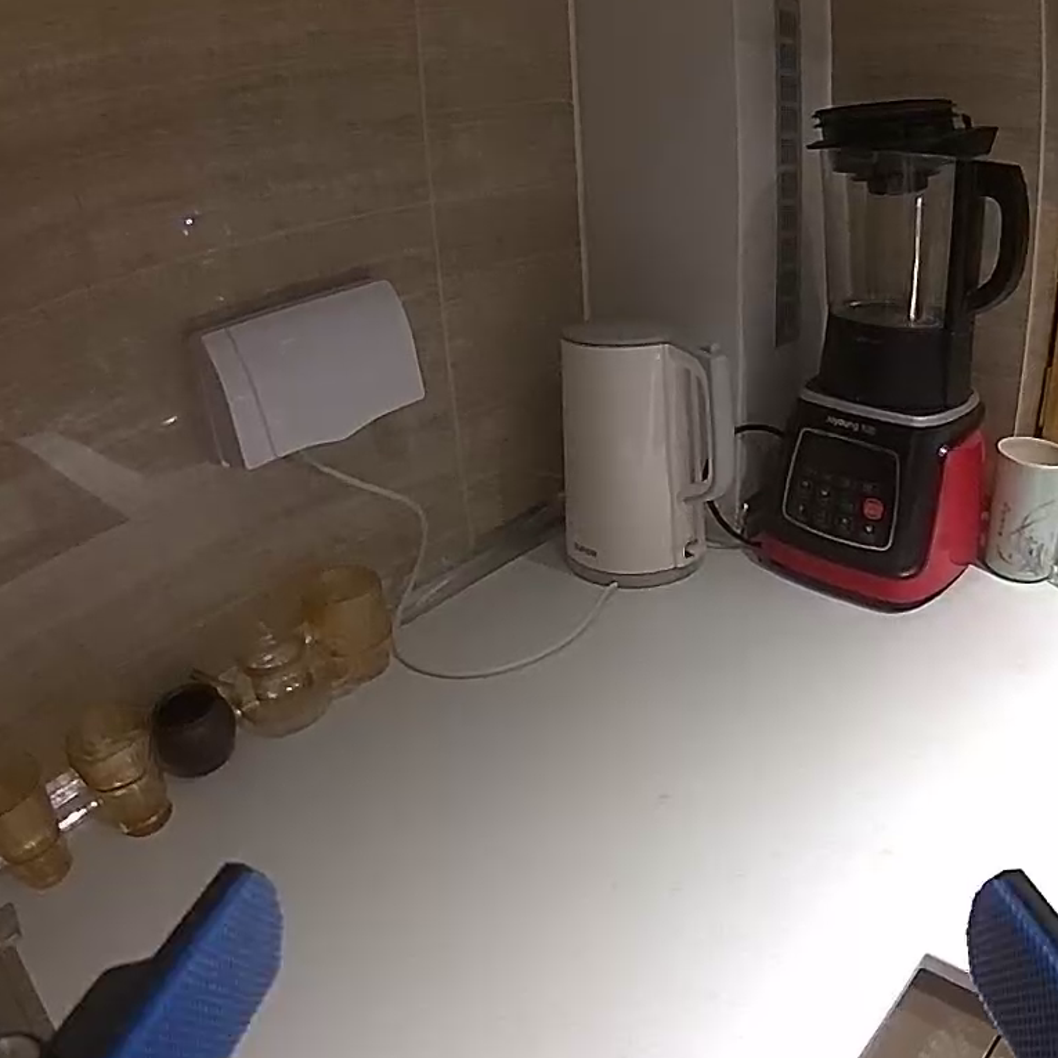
The span of the white kettle from edge to edge is one hundred sixty-eight millimetres.
The white kettle lies at roughly seven hundred seventy millimetres from the camera.
